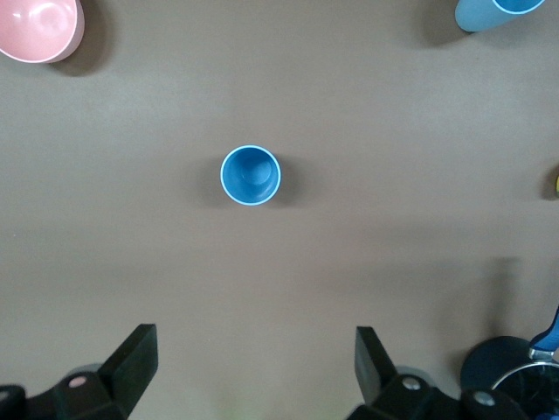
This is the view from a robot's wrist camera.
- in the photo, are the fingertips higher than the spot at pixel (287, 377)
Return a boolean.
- True.
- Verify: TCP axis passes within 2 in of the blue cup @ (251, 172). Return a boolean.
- false
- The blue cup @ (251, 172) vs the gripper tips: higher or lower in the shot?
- The blue cup @ (251, 172) is higher in the shot.
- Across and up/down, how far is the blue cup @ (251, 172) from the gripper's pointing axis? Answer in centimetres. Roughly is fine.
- Move the gripper 3 cm left and 8 cm up.
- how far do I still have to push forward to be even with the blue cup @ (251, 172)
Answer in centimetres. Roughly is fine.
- Around 39 cm forward.
